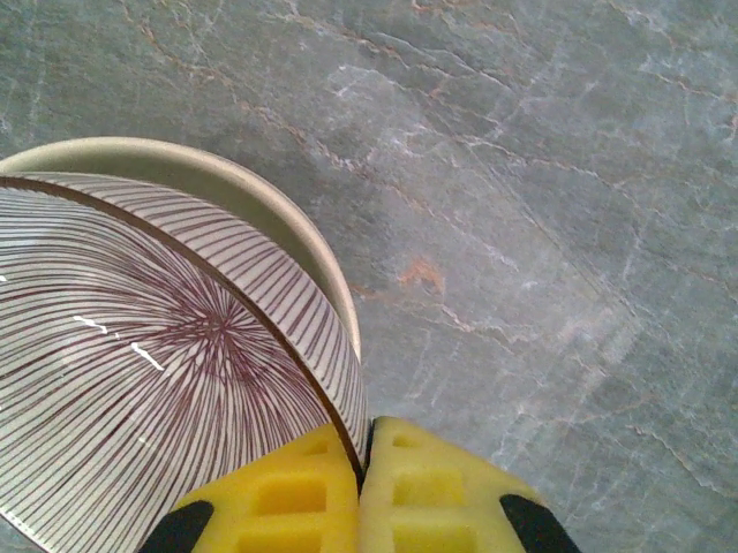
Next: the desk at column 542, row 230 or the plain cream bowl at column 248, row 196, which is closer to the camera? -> The plain cream bowl.
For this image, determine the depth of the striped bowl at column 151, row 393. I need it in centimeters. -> 14.0 centimeters.
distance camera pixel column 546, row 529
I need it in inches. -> 2.2 inches.
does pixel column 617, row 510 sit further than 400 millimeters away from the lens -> Nope.
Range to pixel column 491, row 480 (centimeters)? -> 6.7 centimeters.
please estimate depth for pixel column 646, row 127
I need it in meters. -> 0.177 meters.
